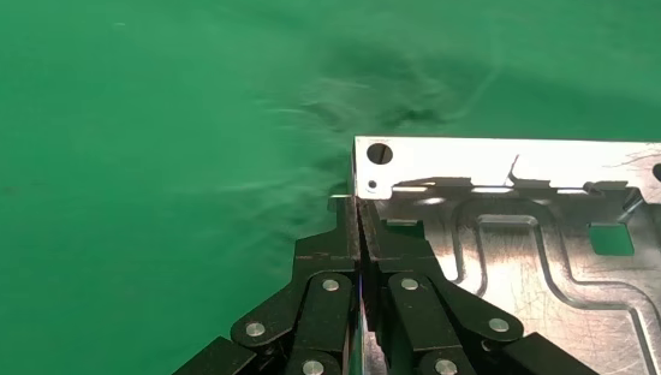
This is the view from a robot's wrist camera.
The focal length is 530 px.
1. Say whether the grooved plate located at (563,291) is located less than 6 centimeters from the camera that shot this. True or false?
False
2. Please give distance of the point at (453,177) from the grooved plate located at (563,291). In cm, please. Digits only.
4.8
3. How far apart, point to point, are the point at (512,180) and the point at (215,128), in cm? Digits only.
9.7
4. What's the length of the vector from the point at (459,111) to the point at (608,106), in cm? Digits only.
7.3
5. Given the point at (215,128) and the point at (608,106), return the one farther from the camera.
point at (608,106)
